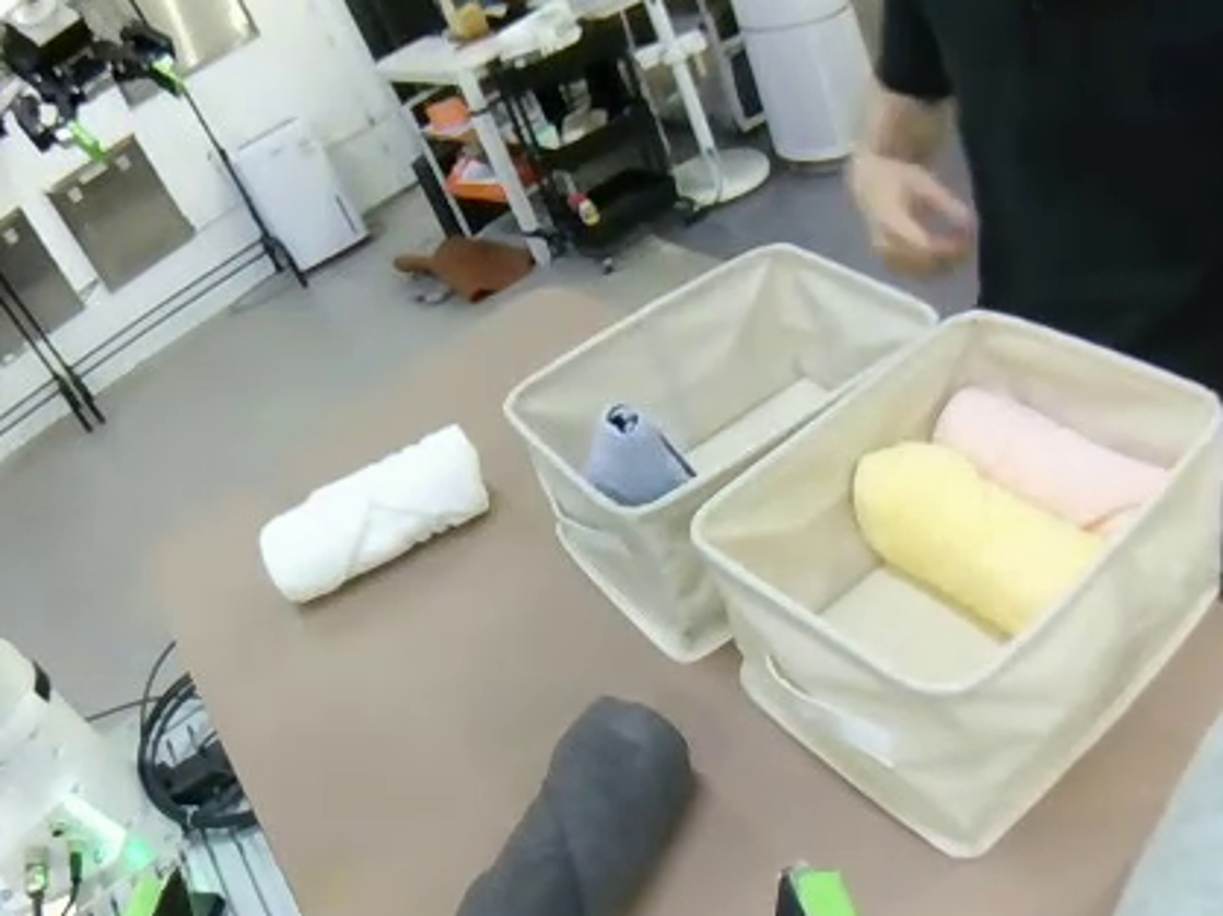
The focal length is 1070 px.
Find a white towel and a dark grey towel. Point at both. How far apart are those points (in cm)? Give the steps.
White towel: pixel (425, 490), depth ≈ 92.7 cm
Dark grey towel: pixel (583, 850), depth ≈ 58.0 cm
Offset across the image ≈ 25.8 cm
Depth offset = 92.7 − 58.0 = 34.7 cm
Total distance = √(offset across the image² + depth offset²) = √(25.8² + 34.7²) = 43.2 cm
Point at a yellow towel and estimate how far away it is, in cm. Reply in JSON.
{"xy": [940, 525], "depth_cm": 63.1}
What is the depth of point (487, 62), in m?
2.881
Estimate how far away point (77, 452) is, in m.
3.849
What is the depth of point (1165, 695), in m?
0.549
